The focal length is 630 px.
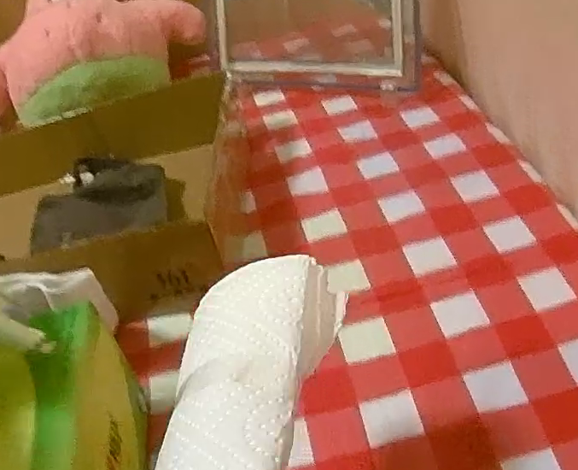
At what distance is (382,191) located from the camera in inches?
17.62

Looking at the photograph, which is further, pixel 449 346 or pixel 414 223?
pixel 414 223

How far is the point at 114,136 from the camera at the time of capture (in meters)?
0.547

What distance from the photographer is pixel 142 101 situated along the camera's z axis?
0.529 metres

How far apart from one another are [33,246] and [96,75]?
0.636 ft

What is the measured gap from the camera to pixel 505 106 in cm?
48.2

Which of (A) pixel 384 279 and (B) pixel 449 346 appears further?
(A) pixel 384 279

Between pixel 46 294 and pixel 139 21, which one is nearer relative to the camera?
pixel 46 294

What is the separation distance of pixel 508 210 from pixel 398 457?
0.644 feet

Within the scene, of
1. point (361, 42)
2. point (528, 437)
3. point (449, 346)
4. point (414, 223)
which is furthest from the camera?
point (361, 42)

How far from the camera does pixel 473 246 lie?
0.384 meters

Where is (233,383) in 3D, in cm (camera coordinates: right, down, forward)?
(-1.3, 3.5, 14.7)

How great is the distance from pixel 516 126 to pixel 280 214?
19.6 cm

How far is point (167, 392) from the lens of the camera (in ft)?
1.118

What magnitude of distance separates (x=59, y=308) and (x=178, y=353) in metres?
0.094

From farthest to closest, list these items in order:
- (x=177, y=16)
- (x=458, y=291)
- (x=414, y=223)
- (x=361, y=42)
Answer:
(x=177, y=16) > (x=361, y=42) > (x=414, y=223) > (x=458, y=291)

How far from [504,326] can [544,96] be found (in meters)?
0.172

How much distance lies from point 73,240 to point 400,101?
11.72 inches

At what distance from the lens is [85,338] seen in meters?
0.271

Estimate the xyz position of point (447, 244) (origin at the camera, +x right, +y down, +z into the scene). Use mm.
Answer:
(99, 4, 391)

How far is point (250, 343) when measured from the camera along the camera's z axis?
159mm

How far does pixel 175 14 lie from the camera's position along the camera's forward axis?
2.011 ft

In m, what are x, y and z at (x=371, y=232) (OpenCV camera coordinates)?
(0.054, -0.002, 0.415)
